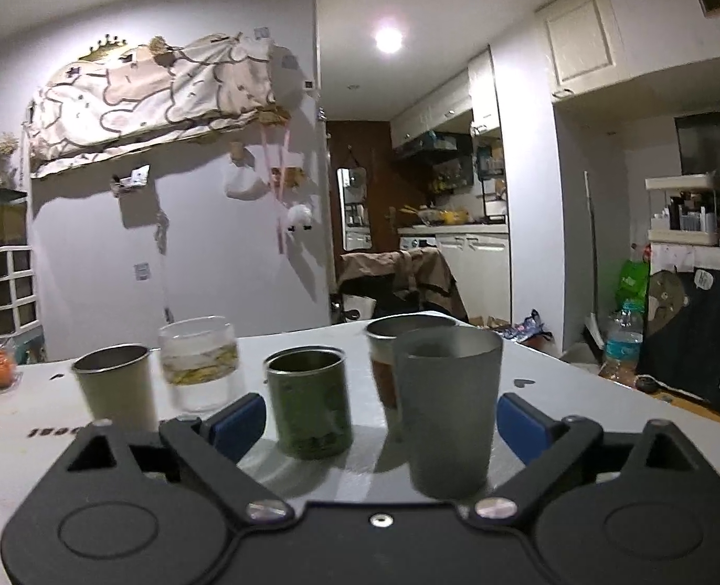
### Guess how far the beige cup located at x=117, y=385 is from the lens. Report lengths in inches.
10.6 inches

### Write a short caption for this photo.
Gripper facing a tabletop in a small home

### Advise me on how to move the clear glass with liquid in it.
Keep it upright and move slowly.

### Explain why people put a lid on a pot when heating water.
A lid traps heat and steam, so the water boils faster.

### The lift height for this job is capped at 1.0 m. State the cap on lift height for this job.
The lift height is capped at 1.0 m.

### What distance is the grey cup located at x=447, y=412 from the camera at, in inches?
8.6 inches

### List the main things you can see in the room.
Cups, table, draped chair, kitchen cabinets, plastic bottle, wall cloth.

